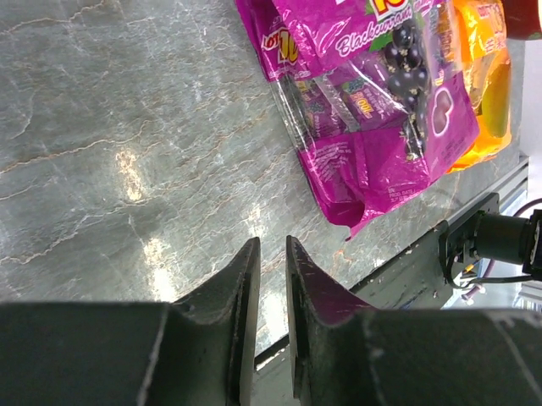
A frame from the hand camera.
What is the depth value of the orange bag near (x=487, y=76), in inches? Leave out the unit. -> 11.2
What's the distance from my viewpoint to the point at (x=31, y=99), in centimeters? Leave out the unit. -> 13.2
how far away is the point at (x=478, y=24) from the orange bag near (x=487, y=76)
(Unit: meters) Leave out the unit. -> 0.045
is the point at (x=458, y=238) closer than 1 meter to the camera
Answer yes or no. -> yes
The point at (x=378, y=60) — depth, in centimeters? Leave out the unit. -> 18.5
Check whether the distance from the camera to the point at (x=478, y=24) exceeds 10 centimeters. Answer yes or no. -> yes
